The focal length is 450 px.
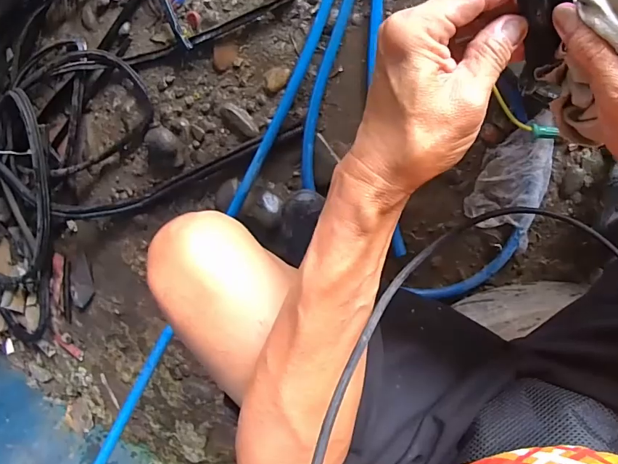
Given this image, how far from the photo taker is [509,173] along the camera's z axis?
2.010ft

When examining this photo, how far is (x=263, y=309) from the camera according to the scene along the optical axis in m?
0.309

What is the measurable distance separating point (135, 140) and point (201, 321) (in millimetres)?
610

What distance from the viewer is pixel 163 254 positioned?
309 millimetres

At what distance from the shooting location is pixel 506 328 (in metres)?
0.495

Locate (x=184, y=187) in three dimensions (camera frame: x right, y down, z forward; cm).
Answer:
(-22.8, -7.5, 77.7)

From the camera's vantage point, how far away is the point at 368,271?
0.256 metres

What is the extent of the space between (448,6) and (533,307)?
45.7cm

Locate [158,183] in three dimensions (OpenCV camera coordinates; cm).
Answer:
(-28.9, -8.5, 80.2)

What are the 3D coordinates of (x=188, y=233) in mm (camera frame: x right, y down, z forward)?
(-88, 1, 313)

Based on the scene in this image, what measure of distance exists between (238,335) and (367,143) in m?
0.161

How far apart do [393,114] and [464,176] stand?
0.478m

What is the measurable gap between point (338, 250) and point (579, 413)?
0.243 metres

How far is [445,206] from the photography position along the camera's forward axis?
26.30 inches

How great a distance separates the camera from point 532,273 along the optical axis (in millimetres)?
648

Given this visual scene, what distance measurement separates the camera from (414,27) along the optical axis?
0.192m

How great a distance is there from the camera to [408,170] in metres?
0.217
